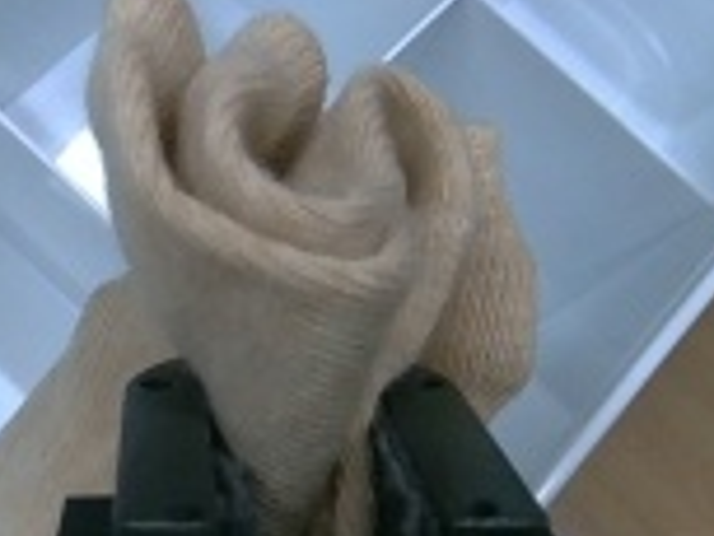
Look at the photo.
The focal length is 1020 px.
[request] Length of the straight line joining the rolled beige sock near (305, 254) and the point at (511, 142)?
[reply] 13.5 cm.
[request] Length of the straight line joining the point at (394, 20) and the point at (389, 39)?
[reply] 0.5 cm.
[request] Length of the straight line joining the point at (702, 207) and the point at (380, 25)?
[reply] 7.2 cm.
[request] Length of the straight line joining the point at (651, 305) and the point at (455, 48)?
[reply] 6.1 cm.
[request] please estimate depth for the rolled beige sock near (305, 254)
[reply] 8.3 cm.
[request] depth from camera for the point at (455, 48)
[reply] 20.3 cm.
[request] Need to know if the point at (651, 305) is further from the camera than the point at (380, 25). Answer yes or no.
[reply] No.
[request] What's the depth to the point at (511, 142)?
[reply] 21.1 cm.
